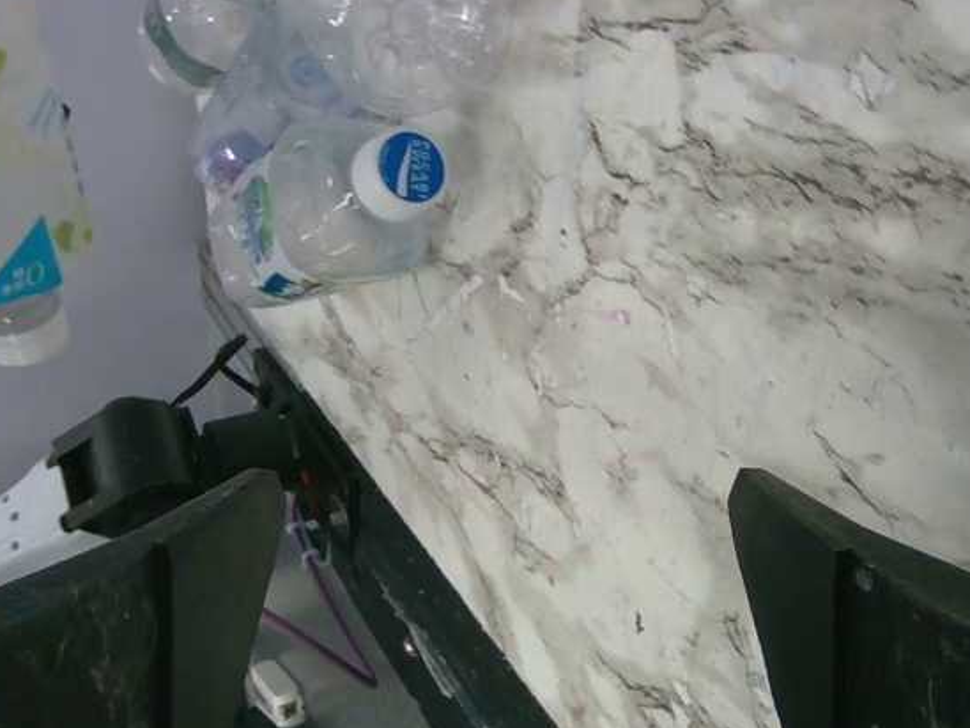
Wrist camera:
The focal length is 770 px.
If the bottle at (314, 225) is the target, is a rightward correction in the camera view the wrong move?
yes
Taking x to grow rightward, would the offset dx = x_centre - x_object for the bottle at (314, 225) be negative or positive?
positive
